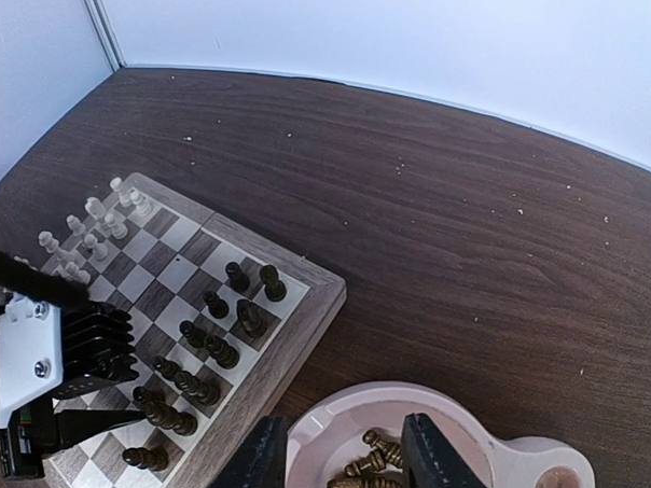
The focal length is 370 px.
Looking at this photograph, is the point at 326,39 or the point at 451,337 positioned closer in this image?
the point at 451,337

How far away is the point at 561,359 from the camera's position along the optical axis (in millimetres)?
249

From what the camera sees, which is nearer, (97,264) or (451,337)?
(451,337)

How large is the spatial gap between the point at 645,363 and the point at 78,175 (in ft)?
2.32

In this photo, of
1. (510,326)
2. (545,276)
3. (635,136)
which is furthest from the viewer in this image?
(635,136)

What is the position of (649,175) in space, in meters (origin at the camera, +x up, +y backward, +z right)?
(0.094, -0.362, 0.450)

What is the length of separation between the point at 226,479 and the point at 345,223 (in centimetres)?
29.5

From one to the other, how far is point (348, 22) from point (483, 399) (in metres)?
0.48

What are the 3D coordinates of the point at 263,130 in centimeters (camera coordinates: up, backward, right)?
(14.3, -44.4, -7.9)

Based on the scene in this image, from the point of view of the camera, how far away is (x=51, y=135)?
20.53 inches

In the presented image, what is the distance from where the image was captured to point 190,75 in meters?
0.56

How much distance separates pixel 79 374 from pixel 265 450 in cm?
8.7

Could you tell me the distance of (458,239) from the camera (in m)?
0.33

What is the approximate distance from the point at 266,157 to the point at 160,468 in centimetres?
33.3

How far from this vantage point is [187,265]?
0.30 m

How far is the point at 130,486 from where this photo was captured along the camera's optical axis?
196 mm

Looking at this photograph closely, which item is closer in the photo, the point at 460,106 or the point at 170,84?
the point at 460,106

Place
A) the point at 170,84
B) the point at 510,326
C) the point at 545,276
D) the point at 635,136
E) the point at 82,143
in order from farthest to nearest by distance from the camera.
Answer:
the point at 170,84, the point at 82,143, the point at 635,136, the point at 545,276, the point at 510,326

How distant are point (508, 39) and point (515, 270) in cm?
29.3

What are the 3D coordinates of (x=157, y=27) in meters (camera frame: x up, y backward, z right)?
(0.411, -0.564, -0.325)

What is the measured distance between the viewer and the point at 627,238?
307 millimetres

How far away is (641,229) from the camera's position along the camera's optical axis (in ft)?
1.02

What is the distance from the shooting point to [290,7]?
45.2cm
